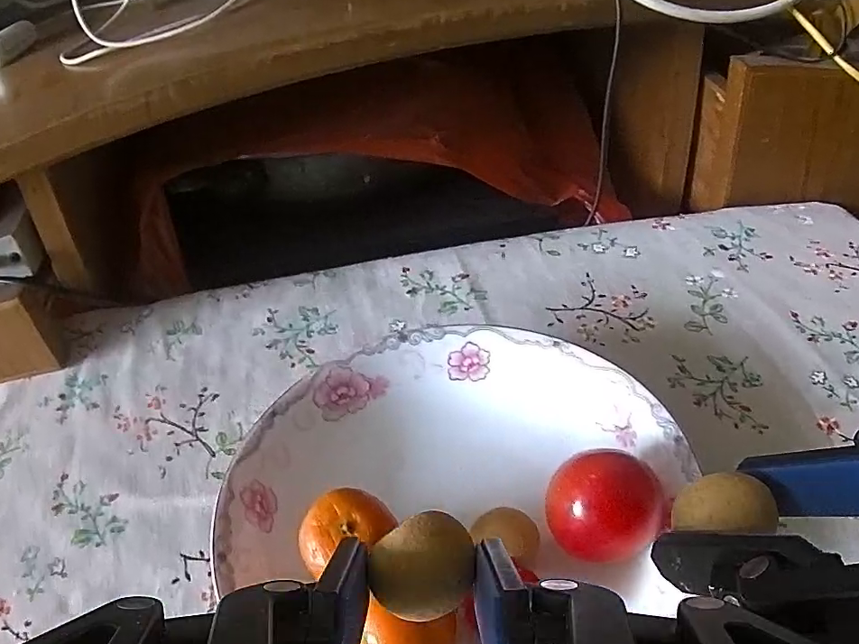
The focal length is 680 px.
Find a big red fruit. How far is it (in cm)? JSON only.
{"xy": [604, 504], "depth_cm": 21.4}
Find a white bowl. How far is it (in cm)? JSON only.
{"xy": [475, 370], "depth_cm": 28.7}
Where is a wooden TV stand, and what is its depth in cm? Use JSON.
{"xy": [339, 27], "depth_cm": 29.3}
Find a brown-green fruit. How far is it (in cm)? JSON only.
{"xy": [420, 558], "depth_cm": 13.6}
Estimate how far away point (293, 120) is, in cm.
39.5
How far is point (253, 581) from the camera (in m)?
0.23
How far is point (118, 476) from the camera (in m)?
0.29
